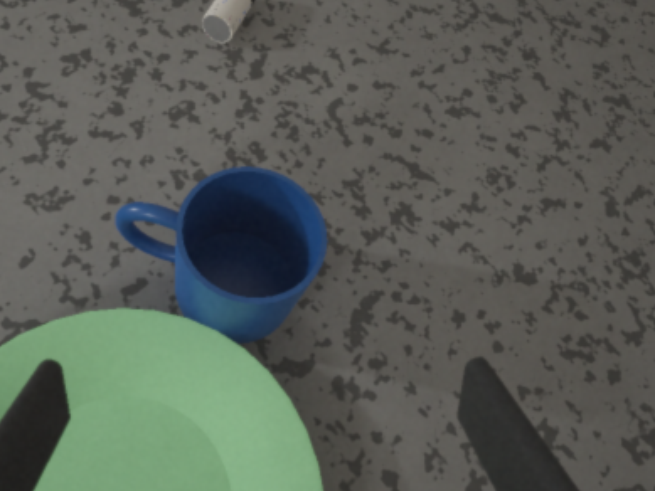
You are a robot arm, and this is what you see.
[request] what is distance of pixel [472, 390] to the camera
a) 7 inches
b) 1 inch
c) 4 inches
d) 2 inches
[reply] c
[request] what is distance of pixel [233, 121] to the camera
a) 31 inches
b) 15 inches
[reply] b
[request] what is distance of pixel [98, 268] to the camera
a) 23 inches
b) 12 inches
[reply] b
